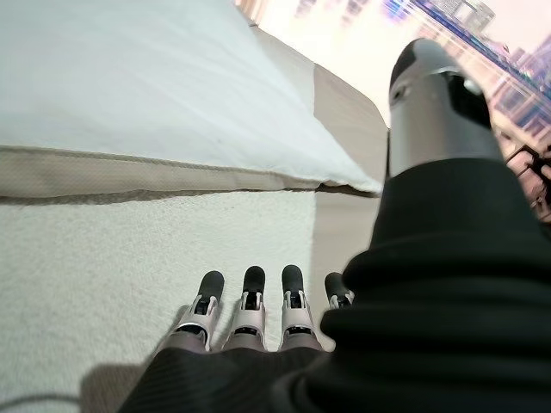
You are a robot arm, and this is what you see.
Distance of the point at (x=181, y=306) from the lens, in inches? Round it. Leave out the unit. 9
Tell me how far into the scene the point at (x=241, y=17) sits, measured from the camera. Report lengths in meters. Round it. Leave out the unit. 0.66
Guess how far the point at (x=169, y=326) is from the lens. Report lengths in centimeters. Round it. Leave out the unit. 21
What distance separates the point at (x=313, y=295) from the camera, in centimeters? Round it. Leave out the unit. 26
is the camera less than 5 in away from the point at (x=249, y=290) no
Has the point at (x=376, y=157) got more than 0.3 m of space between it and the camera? yes
